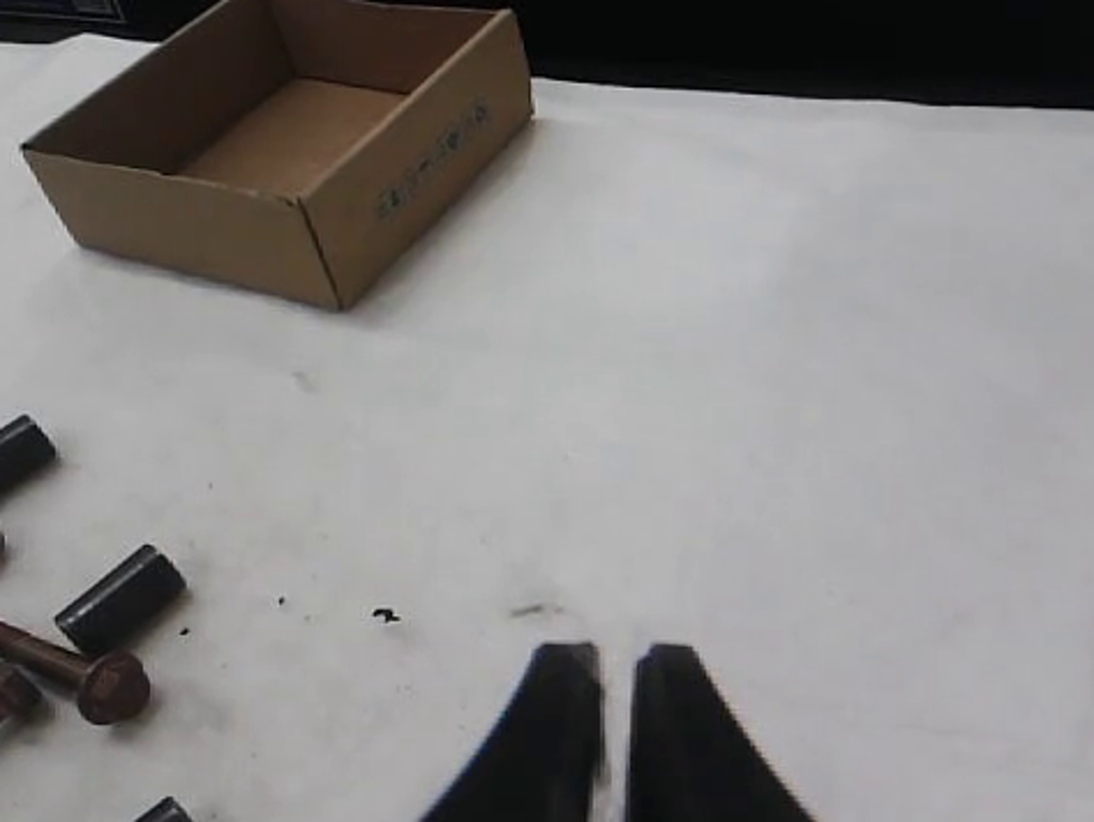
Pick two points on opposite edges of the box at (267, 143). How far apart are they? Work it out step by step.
True size: about 18.2 cm
Edge pixels: (54, 121), (488, 166)
Size in pixels = sqrt((488 - 54)^2 + (166 - 121)^2) = 436 px
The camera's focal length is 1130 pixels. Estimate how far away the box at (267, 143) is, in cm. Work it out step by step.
Distance = focal length * true size / size in pixels = 1130 * 18.2 / 436 = 47.2 cm
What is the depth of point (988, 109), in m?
0.485
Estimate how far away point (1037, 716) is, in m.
0.288
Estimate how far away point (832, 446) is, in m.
0.363
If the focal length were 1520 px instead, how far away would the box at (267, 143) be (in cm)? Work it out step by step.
Distance = focal length * true size / size in pixels = 1520 * 18.2 / 436 = 63.4 cm
